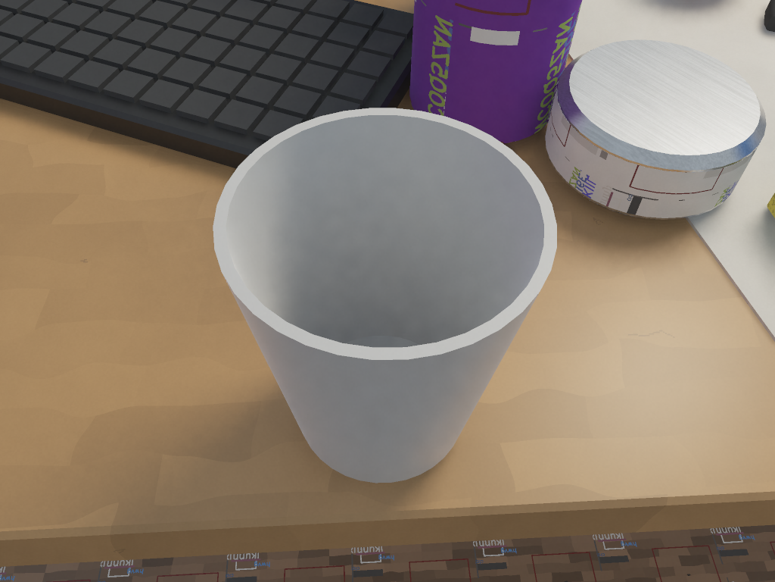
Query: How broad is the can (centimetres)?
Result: 8.0 cm.
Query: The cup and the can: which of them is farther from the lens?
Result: The can.
